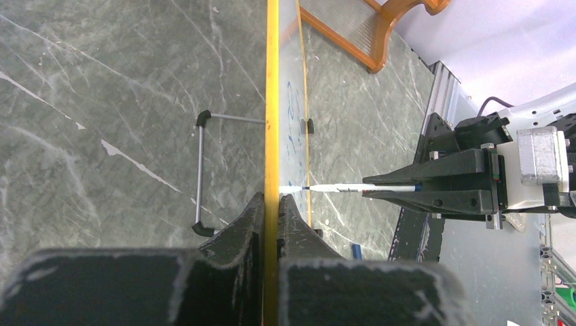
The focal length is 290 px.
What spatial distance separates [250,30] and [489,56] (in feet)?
1.982

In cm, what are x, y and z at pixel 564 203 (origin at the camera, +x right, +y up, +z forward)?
(20.8, -2.9, 21.7)

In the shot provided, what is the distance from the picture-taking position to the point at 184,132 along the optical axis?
0.360 metres

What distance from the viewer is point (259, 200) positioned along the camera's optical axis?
13.1cm

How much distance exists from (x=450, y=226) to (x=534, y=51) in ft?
1.487

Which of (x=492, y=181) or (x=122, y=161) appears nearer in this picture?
(x=492, y=181)

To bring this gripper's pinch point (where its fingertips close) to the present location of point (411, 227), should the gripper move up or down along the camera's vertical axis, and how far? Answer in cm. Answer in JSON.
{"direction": "down", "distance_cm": 9.5}

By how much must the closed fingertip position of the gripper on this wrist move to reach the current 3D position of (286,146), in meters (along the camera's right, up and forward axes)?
(0.006, 0.027, 0.009)

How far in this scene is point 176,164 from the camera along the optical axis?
346mm

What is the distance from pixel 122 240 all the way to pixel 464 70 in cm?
84.3

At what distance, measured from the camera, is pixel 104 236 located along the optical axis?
291mm

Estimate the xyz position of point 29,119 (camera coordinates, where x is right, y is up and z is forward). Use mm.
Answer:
(-253, 44, 284)

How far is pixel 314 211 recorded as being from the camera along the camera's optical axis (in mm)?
432

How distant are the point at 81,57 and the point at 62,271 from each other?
1.239 feet

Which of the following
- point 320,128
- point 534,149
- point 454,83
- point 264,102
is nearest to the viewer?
point 534,149

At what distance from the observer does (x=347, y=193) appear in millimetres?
473

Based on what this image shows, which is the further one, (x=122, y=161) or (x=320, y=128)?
(x=320, y=128)

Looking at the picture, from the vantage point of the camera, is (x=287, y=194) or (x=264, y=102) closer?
(x=287, y=194)

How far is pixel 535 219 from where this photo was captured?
2.641ft

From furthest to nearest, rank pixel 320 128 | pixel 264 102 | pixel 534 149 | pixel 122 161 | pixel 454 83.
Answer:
1. pixel 454 83
2. pixel 320 128
3. pixel 264 102
4. pixel 122 161
5. pixel 534 149

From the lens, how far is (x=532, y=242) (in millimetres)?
759

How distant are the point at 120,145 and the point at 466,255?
25.39 inches

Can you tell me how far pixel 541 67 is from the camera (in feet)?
2.230

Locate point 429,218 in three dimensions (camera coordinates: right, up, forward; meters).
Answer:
(0.272, -0.102, 0.556)

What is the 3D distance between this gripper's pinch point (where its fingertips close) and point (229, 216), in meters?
0.227

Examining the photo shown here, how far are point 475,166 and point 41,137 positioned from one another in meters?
0.414

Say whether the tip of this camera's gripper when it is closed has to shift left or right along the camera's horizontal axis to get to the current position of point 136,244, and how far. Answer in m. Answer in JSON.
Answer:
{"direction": "left", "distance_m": 0.151}
